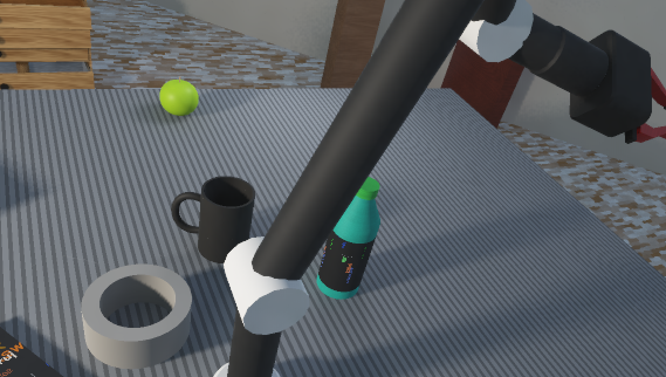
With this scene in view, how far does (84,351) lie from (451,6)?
51.0 cm

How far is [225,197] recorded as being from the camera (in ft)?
2.405

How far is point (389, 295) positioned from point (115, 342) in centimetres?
35.3

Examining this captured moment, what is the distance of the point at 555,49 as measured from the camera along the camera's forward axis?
46.5 centimetres

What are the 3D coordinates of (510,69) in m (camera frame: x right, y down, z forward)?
(0.881, -0.586, 2.565)

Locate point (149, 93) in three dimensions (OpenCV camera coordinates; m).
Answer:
(-0.343, -0.179, 1.036)

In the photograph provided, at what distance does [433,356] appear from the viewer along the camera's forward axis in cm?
66.0

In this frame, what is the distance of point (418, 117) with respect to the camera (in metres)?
1.200

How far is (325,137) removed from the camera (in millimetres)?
384

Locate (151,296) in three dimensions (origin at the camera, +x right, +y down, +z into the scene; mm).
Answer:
(-214, 129, 639)

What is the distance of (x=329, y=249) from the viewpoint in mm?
675

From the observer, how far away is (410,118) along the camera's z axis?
118.6 cm

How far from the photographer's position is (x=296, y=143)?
1.003 metres

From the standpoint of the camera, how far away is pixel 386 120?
0.361 meters
